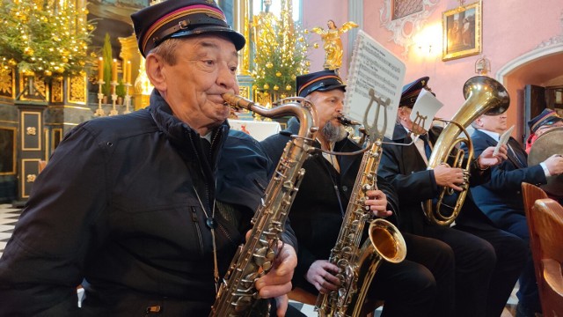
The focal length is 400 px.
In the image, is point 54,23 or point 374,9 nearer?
point 54,23

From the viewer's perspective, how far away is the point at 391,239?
2.00 metres

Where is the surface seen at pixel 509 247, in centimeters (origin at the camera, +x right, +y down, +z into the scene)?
(159, 62, 276)

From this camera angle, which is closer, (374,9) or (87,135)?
(87,135)

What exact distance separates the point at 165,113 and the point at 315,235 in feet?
3.88

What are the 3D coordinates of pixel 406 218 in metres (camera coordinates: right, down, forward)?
(0.83, 0.40, 2.63)

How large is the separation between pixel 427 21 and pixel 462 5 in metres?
0.94

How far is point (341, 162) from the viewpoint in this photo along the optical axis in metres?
2.42

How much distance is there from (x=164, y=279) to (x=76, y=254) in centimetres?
25

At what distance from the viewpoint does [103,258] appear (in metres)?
1.15

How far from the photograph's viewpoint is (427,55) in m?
9.16

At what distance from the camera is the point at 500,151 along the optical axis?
2965 mm

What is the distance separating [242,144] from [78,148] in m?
0.63

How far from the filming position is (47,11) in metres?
7.09

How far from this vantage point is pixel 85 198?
104cm

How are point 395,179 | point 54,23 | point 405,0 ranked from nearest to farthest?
point 395,179, point 54,23, point 405,0

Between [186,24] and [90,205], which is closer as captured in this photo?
[90,205]

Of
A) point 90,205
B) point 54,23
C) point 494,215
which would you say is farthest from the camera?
point 54,23

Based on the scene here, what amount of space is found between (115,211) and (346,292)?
4.01 feet

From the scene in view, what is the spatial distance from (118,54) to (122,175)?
9431mm

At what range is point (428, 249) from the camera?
7.52 feet

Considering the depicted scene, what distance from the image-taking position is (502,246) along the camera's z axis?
2.77m

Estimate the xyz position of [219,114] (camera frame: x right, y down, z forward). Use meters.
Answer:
(-0.21, -0.15, 1.35)
